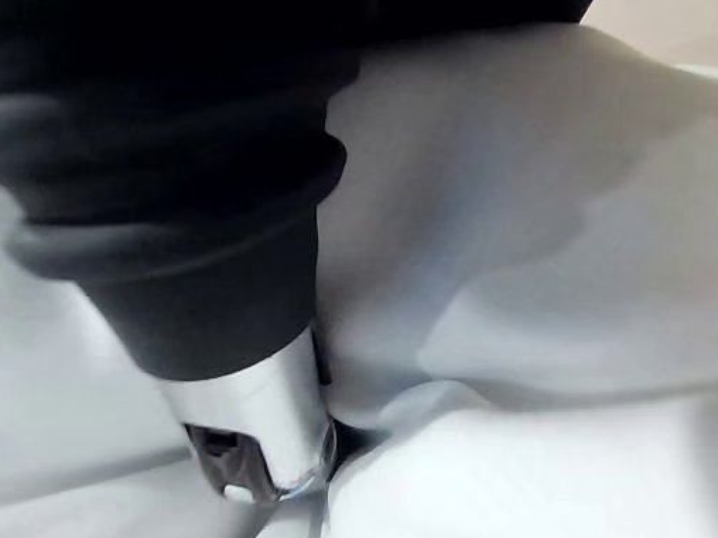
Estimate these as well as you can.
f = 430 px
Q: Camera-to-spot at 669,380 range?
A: Around 74mm.
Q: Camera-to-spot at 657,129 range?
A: Around 86mm.
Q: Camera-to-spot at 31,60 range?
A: Around 81mm.
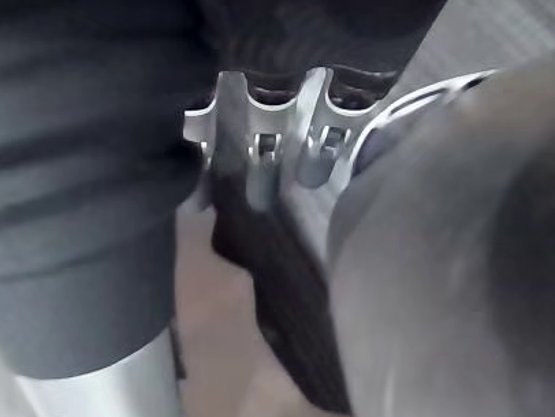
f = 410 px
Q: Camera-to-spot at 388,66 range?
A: Around 88mm.
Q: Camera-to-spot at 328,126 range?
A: Around 132mm.
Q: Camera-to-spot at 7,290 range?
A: Around 46mm.
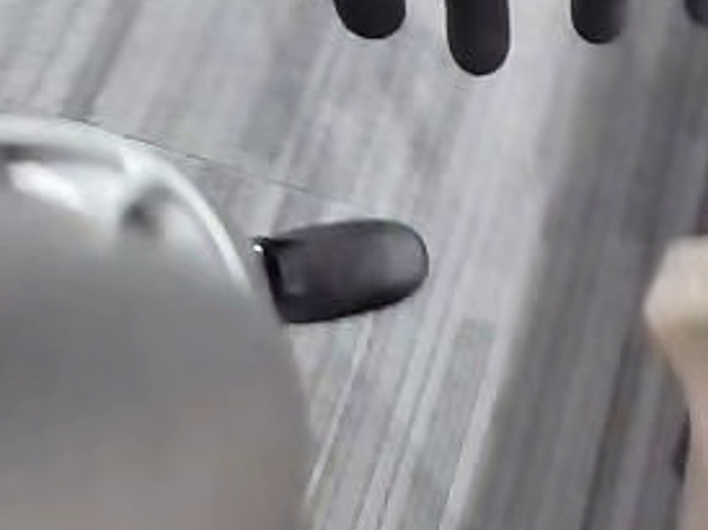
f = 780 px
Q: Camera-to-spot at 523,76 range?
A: Around 665mm.
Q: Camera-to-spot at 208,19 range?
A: Around 666mm.
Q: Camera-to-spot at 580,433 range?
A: Around 637mm.
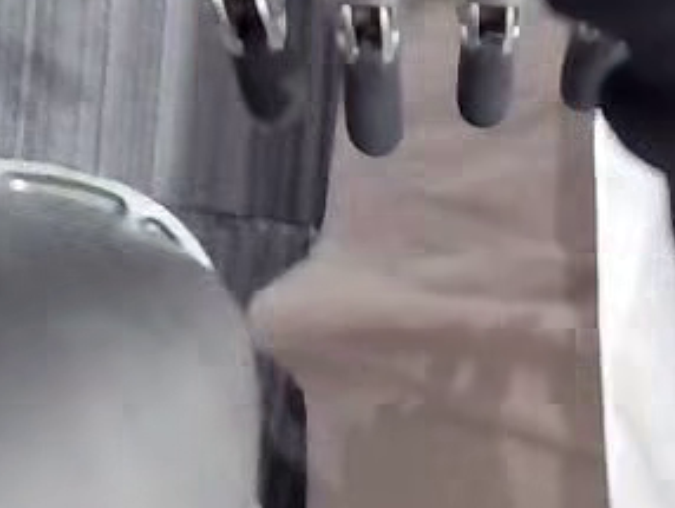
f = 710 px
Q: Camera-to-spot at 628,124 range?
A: Around 65mm.
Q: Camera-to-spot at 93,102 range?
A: Around 613mm.
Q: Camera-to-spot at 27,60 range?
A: Around 589mm.
